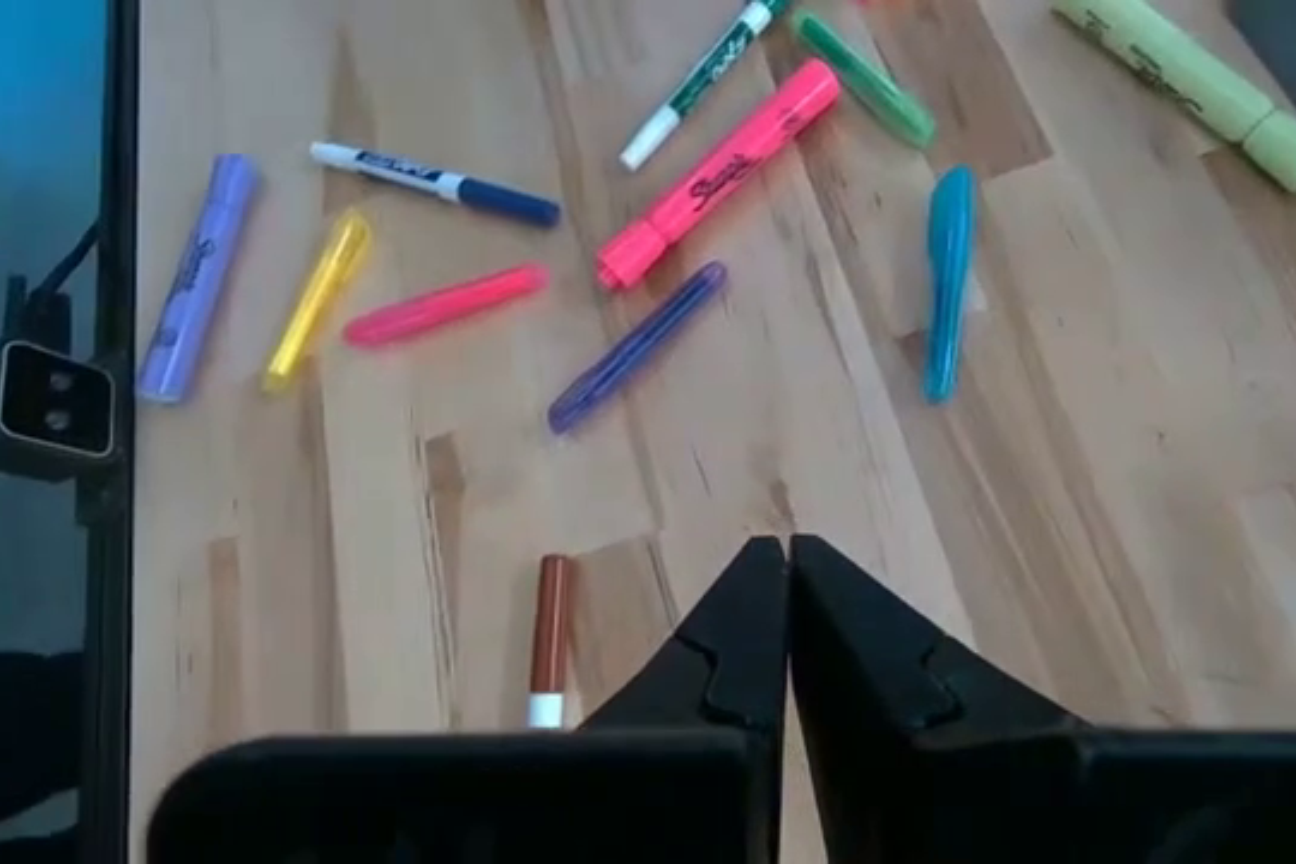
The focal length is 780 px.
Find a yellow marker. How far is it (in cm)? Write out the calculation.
Location: (349, 243)
Edge pixels: (273, 392), (361, 216)
Span in pixels = sqrt((361 - 273)^2 + (392 - 216)^2) = 197 px
True span: about 8.6 cm
Depth = focal length * true span / span in pixels = 780 * 8.6 / 197 = 34.1 cm
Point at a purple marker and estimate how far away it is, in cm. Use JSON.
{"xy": [166, 373], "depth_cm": 33.1}
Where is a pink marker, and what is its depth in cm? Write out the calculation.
Location: (802, 99)
Edge pixels: (602, 281), (831, 72)
Span in pixels = sqrt((831 - 602)^2 + (281 - 72)^2) = 310 px
True span: about 12.1 cm
Depth = focal length * true span / span in pixels = 780 * 12.1 / 310 = 30.4 cm
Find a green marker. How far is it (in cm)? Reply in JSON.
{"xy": [694, 80], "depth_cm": 32.4}
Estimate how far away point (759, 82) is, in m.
0.327
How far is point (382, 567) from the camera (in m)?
0.297
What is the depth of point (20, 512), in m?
0.335
